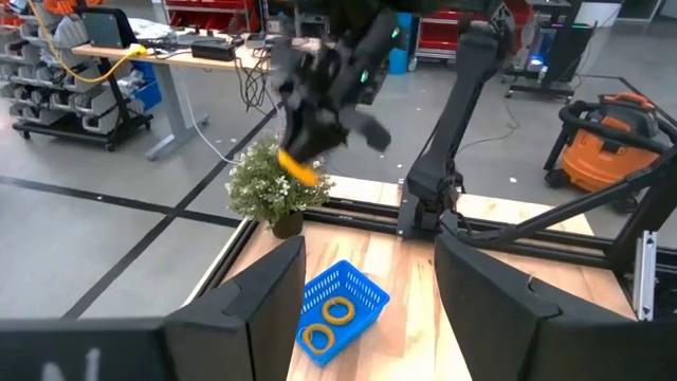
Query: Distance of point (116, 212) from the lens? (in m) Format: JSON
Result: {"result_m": 2.1}
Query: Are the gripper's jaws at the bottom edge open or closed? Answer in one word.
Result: Open
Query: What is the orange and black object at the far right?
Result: It is a shop vacuum.
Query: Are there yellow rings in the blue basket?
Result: Yes, there are two yellow rings in the blue basket.
